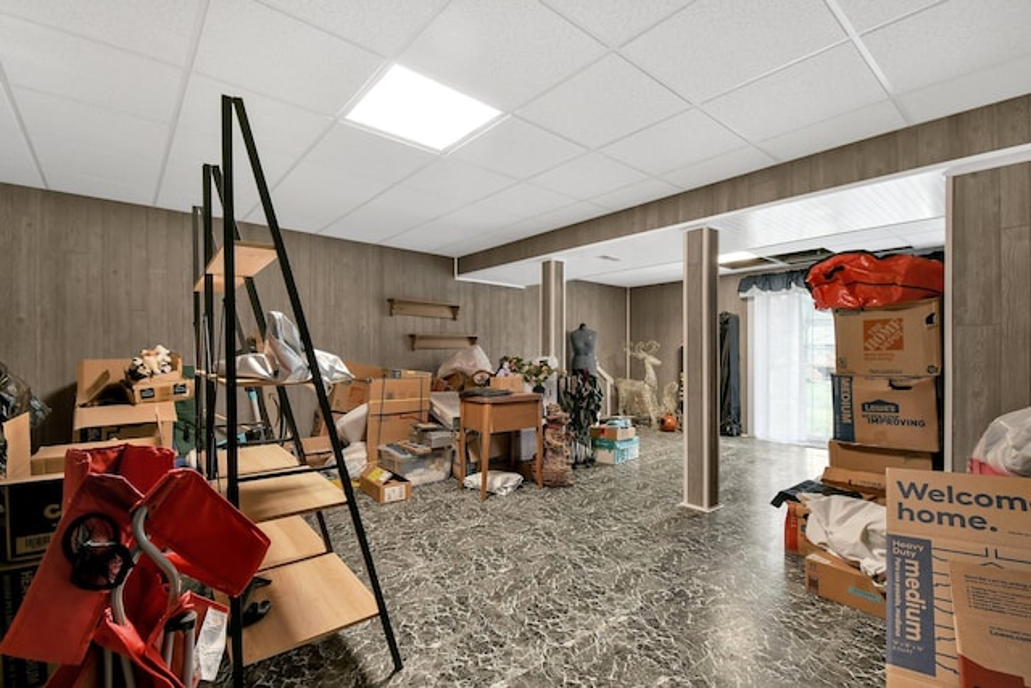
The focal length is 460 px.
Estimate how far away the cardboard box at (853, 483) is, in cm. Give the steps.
Opposite edges: (820, 478), (885, 487)
Actual size ≈ 34.8 cm
Apparent size = sqrt((885 - 820)^2 + (487 - 478)^2) = 66 px
Distance = focal length * actual size / apparent size = 460 * 34.8 / 66 = 242.5 cm
